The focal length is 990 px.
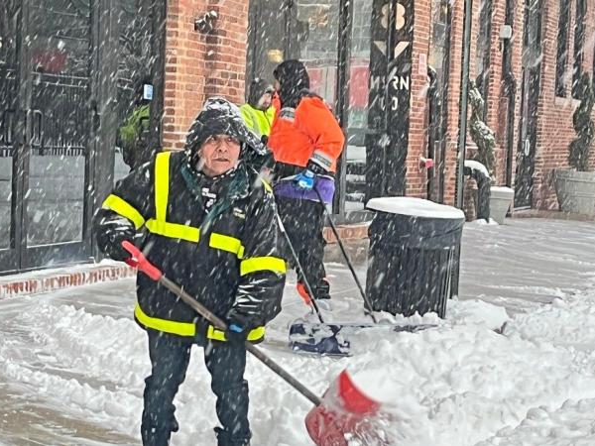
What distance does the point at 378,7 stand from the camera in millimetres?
13899

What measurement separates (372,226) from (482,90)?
34.5 ft

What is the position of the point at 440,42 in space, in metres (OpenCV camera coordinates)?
(2.24, -2.82, 15.50)

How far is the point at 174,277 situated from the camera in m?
4.20

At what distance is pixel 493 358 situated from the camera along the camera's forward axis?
568 centimetres

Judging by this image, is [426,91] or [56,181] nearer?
[56,181]

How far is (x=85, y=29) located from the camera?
29.7 ft

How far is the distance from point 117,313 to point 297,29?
5399 millimetres

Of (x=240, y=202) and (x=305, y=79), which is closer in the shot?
(x=240, y=202)

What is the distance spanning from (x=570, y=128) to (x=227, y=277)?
773 inches

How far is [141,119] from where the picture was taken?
397 inches

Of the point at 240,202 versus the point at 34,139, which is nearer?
the point at 240,202

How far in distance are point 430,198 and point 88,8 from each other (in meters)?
7.15

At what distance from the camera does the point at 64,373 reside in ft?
19.9

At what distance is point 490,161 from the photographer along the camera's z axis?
1680cm

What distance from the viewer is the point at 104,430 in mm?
5075

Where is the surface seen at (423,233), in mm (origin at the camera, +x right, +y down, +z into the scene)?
(961, 79, 7546)

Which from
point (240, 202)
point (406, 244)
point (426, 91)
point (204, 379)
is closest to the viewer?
point (240, 202)

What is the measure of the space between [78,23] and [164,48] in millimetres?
921

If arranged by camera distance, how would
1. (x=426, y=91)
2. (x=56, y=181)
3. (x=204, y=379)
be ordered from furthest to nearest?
(x=426, y=91)
(x=56, y=181)
(x=204, y=379)

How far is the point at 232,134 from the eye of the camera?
13.4 ft

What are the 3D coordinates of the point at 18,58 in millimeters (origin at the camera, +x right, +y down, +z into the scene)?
(-2334, -1372, 8281)

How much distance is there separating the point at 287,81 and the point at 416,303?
2027mm
